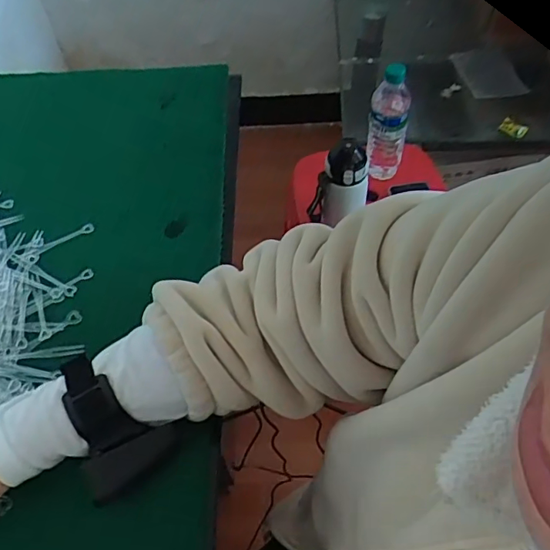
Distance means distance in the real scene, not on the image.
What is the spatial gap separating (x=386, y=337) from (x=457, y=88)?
0.981 m

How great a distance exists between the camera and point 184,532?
1.577 feet

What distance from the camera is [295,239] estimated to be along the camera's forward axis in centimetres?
39.7

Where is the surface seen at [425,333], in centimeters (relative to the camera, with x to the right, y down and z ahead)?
(8.4, 3.3, 29.7)

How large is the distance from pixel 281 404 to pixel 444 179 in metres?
1.136

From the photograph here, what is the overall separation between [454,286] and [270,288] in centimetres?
13.6

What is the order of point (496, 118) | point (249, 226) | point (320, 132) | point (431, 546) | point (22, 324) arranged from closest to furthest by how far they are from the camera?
point (431, 546), point (22, 324), point (496, 118), point (249, 226), point (320, 132)

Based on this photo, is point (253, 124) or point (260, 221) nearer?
point (260, 221)

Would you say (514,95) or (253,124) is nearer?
(514,95)

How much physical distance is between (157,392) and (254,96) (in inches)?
58.42

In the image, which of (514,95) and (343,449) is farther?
(514,95)

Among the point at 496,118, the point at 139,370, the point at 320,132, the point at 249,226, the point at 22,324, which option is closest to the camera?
the point at 139,370

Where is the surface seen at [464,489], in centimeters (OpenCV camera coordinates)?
(6.6, 7.5, 18.4)

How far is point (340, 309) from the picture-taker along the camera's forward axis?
349mm

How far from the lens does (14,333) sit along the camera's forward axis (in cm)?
48.6

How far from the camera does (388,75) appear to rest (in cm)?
82.6

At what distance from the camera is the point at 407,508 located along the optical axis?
314 mm

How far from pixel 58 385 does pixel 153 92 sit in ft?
1.496

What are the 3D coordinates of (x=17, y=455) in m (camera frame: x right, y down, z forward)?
(-0.180, 0.126, 0.369)

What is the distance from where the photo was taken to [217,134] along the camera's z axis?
811mm

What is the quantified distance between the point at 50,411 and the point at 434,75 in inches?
48.22

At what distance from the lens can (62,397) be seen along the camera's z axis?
1.270 ft

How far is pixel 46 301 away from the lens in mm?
509
